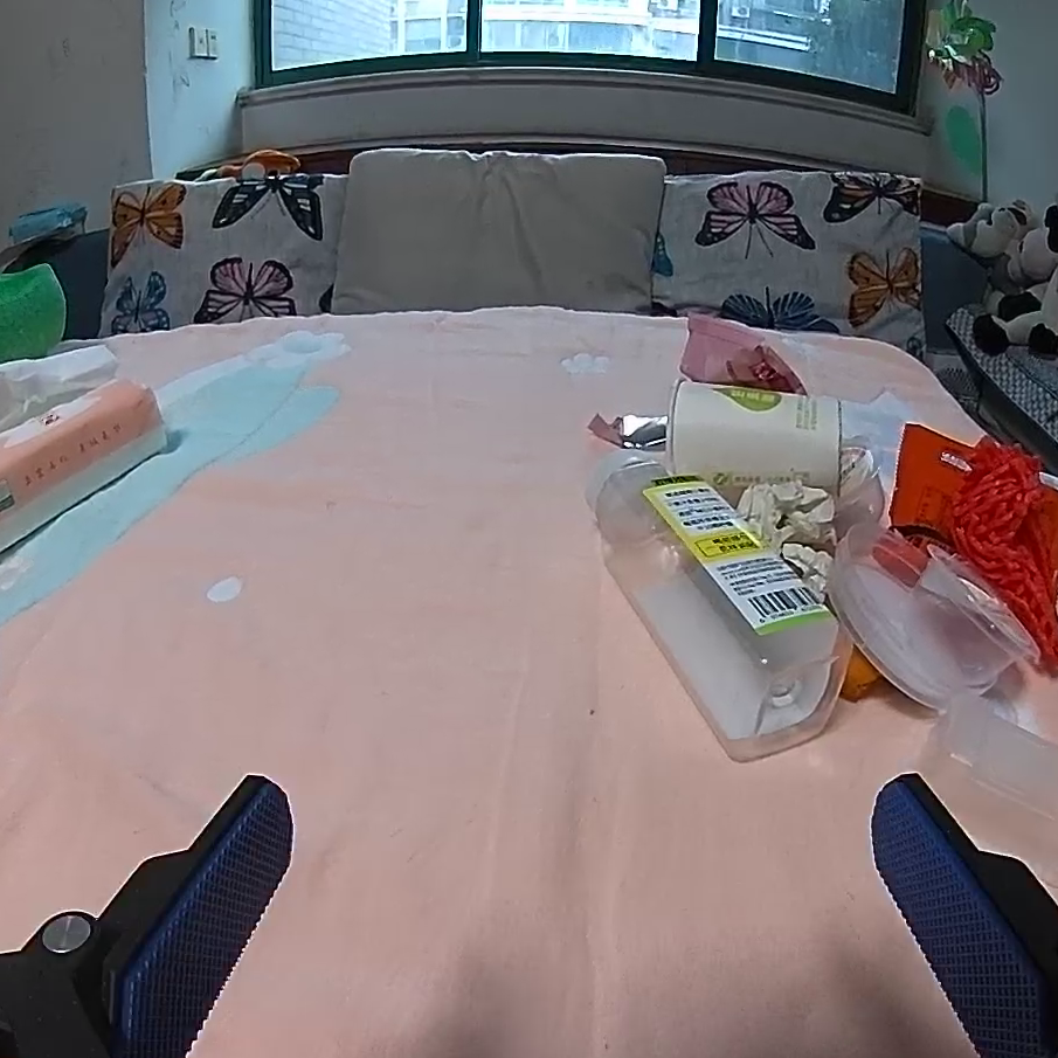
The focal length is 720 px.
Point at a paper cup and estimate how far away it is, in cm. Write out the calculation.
Location: (737, 436)
Edge pixels: (669, 430), (838, 450)
Apparent size = sqrt((838 - 669)^2 + (450 - 430)^2) = 170 px
Actual size: about 8.1 cm
Distance from the camera = focal length * actual size / apparent size = 720 * 8.1 / 170 = 34.3 cm
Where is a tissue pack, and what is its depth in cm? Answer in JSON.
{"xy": [8, 484], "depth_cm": 33.4}
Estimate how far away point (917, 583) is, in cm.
29.3
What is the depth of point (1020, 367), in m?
1.18
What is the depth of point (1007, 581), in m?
0.29
